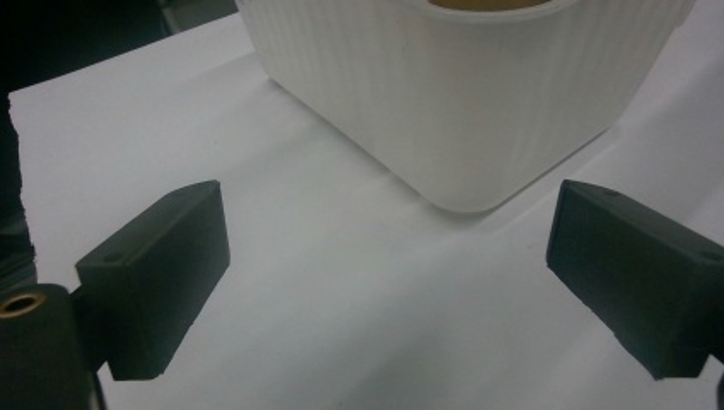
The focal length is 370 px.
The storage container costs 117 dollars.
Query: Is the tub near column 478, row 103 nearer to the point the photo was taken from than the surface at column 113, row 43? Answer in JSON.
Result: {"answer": true}
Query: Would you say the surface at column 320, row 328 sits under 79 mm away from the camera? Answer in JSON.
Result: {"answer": false}
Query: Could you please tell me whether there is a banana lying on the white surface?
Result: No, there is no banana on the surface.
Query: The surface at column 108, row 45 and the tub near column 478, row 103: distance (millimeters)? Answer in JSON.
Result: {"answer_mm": 1549}
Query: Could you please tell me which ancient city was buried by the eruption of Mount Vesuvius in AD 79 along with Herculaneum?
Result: Pompeii
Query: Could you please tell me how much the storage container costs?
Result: 117 dollars
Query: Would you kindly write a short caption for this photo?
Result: A ribbed white container stands on a white surface beyond two dark gripper fingers.
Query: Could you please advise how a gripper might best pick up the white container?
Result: Grip its rim gently
